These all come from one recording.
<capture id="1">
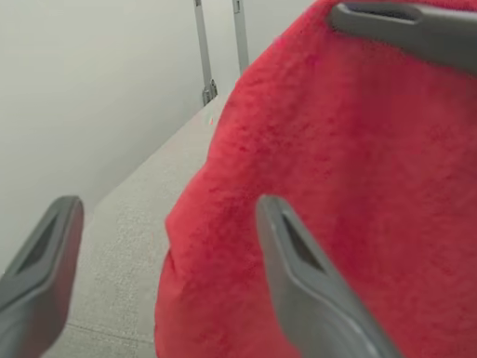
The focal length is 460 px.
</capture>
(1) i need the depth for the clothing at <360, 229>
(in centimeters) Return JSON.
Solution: {"value_cm": 18.8}
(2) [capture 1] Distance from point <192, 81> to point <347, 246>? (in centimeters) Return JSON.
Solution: {"value_cm": 133.4}
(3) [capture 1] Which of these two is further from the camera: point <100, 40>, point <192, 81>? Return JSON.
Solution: {"value": "point <192, 81>"}
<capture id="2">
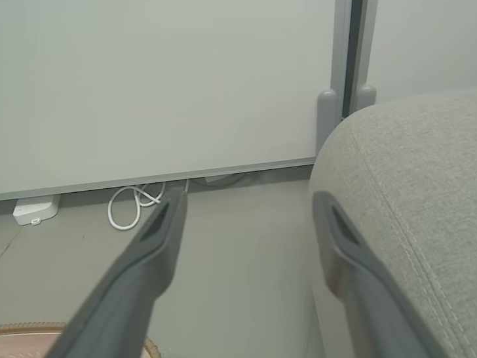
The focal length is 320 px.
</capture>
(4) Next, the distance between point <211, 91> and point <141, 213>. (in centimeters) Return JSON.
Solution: {"value_cm": 34.3}
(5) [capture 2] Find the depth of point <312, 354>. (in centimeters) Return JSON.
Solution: {"value_cm": 48.1}
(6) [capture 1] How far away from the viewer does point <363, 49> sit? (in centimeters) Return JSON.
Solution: {"value_cm": 17.2}
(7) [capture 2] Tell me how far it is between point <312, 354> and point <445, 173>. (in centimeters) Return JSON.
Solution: {"value_cm": 37.0}
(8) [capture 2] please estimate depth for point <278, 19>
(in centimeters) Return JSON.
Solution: {"value_cm": 56.7}
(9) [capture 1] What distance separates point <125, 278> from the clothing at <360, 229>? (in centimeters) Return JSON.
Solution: {"value_cm": 25.3}
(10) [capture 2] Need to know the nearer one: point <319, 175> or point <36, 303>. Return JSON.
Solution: {"value": "point <319, 175>"}
